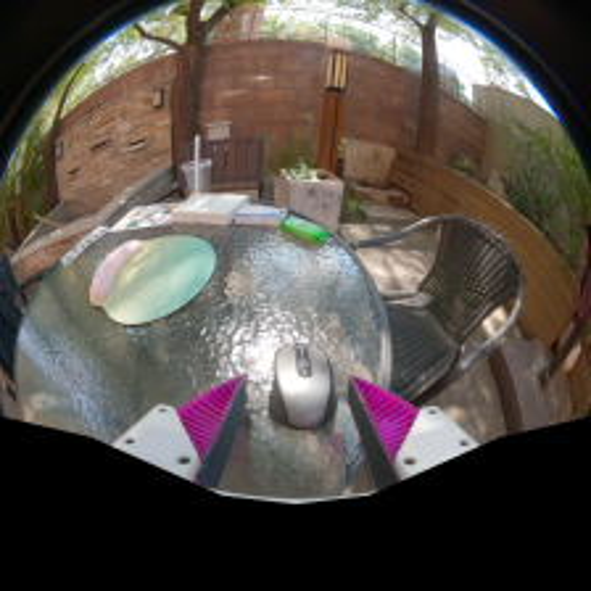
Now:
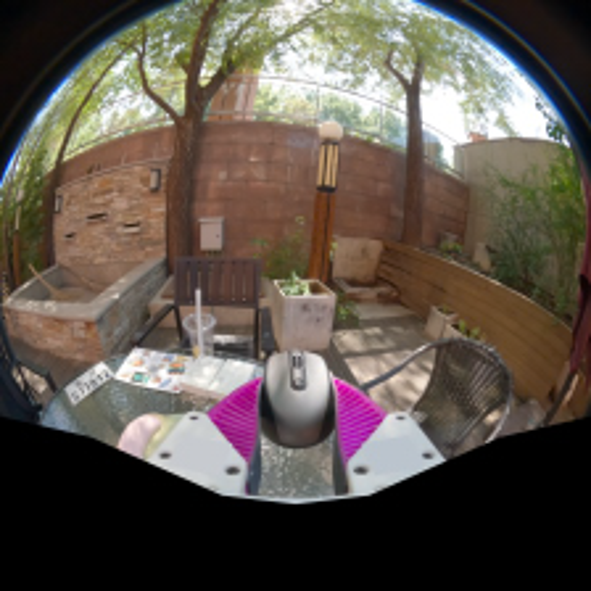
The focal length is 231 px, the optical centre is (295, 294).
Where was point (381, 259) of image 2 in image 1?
[393, 165]
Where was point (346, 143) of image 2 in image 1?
[358, 58]
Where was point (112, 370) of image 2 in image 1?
[108, 227]
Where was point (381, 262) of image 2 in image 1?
[393, 168]
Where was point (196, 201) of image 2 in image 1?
[202, 110]
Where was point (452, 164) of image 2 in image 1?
[471, 99]
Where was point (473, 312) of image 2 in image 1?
hidden
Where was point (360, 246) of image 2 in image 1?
[372, 150]
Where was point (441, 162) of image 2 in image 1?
[460, 93]
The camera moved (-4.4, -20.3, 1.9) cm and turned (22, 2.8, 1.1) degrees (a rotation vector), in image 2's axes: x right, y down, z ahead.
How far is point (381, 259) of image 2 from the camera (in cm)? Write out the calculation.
In image 1: (393, 165)
Lens distortion: too large to triangulate
Estimated depth ~ 360.4 cm
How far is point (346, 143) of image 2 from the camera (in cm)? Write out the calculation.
In image 1: (358, 58)
Lens distortion: too large to triangulate
Estimated depth ~ 297.5 cm
